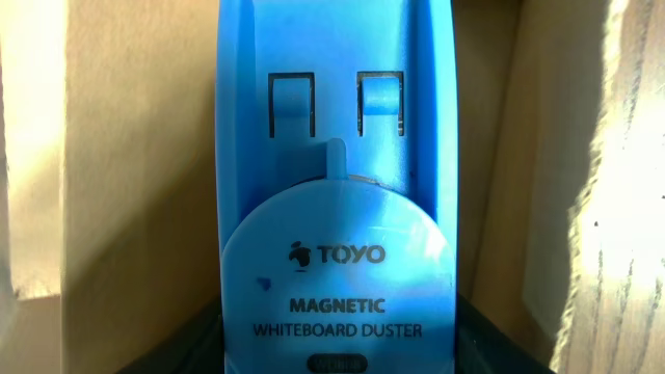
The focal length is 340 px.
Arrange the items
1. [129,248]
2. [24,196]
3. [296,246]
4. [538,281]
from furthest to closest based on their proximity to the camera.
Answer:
[24,196]
[538,281]
[129,248]
[296,246]

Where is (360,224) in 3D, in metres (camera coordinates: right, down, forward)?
(0.005, 0.008, 0.070)

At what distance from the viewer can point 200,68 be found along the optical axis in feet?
0.485

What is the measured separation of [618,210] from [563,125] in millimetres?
43

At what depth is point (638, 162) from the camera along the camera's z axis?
140 millimetres

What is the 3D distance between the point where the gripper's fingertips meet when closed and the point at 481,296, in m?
0.101

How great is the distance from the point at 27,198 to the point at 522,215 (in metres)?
0.279

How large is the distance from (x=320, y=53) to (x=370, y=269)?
5.3 cm

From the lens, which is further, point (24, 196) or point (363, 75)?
point (24, 196)

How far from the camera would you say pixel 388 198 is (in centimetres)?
7.0

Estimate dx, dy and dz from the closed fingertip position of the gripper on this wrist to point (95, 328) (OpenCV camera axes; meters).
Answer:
(-0.091, 0.021, 0.034)

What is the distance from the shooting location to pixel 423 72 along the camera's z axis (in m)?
0.077

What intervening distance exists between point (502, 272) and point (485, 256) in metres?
0.011

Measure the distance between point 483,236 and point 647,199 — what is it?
0.066 m

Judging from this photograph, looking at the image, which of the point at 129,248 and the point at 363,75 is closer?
the point at 363,75

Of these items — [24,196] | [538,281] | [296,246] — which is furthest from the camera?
[24,196]

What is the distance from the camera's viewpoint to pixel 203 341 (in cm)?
6.7

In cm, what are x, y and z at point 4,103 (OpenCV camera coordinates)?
(-18.9, -4.8, 19.1)

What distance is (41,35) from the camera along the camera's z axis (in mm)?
192

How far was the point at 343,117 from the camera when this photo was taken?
8.2 cm

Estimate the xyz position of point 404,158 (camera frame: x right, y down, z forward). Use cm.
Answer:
(1.7, -0.7, 8.0)

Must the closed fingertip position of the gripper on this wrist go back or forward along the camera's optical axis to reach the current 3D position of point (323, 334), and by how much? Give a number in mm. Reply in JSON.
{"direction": "back", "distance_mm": 25}

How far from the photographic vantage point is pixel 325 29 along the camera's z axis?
82 mm

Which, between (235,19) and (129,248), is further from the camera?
(129,248)

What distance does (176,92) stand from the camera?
0.141 metres

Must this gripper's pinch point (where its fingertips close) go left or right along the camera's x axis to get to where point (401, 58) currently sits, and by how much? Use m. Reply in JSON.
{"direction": "right", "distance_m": 0.017}
